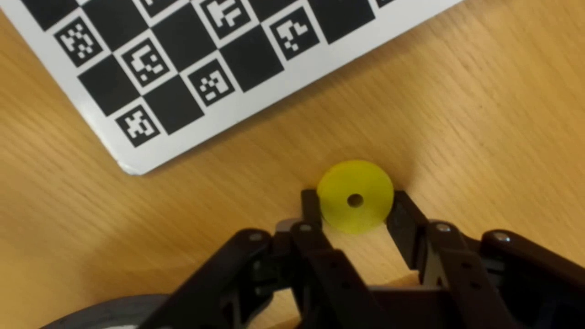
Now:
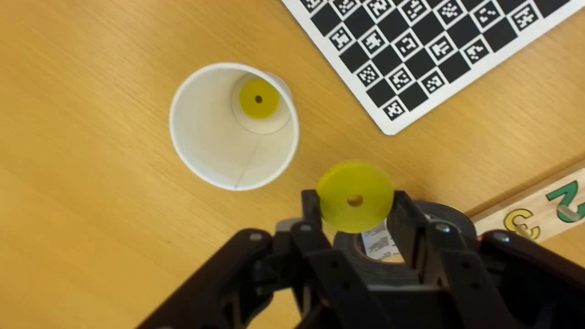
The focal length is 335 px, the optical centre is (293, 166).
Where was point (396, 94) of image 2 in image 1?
[141, 94]
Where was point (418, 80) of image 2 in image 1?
[183, 73]
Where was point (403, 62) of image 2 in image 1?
[149, 28]
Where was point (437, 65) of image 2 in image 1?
[219, 48]
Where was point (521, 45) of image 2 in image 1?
[379, 39]
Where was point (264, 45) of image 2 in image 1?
out of view
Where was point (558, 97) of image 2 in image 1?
[438, 152]
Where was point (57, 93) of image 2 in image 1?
out of view
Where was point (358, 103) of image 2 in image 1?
[71, 100]
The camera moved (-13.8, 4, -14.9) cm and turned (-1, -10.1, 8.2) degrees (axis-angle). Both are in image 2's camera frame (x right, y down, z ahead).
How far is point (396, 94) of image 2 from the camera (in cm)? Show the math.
In image 1: (141, 94)
Lens distortion: small
With the camera's turn undone = (141, 94) rotated by (1, 10.1, -8.2) degrees = (199, 110)
Shift in x = 199 - 396 = -197 px
Pixels from centre = 199 - 293 = -94 px
Depth = (focal length * move right - pixels from centre * move ahead) / shift = (335 * (-13.8) - (-94) * (-14.9)) / (-197) = (-4623 - 1400.6) / (-197) = -6023.6 / (-197) = 30.6 cm
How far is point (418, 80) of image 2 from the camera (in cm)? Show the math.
In image 1: (183, 73)
Lens distortion: small
With the camera's turn undone = (183, 73) rotated by (1, 10.1, -8.2) degrees = (233, 83)
Shift in x = 233 - 418 = -185 px
Pixels from centre = 233 - 293 = -60 px
Depth = (focal length * move right - pixels from centre * move ahead) / shift = (335 * (-13.8) - (-60) * (-14.9)) / (-185) = (-4623 - 894) / (-185) = -5517 / (-185) = 29.8 cm
